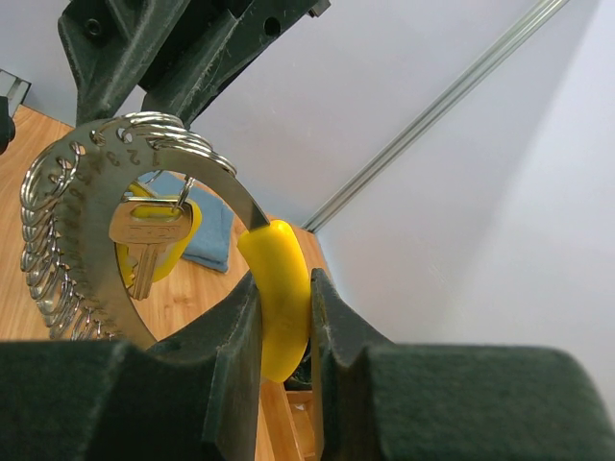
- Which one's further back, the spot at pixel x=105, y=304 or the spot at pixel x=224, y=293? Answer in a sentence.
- Out of the spot at pixel x=105, y=304 and the spot at pixel x=224, y=293, the one further from the camera is the spot at pixel x=224, y=293.
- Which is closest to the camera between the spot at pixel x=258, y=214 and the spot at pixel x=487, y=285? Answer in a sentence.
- Between the spot at pixel x=258, y=214 and the spot at pixel x=487, y=285, the one closer to the camera is the spot at pixel x=258, y=214.
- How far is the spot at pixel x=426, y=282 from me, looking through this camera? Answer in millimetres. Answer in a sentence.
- The spot at pixel x=426, y=282 lies at roughly 792 millimetres from the camera.
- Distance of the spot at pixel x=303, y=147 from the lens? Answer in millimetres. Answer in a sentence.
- The camera is separated from the spot at pixel x=303, y=147 by 907 millimetres.
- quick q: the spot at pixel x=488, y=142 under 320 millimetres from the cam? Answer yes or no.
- No.
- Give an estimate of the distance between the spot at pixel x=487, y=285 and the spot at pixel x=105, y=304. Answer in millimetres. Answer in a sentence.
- From the spot at pixel x=487, y=285 to the spot at pixel x=105, y=304 it is 710 millimetres.
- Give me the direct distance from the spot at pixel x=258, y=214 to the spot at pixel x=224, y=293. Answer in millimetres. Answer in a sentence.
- A straight line from the spot at pixel x=258, y=214 to the spot at pixel x=224, y=293 would be 585 millimetres long.
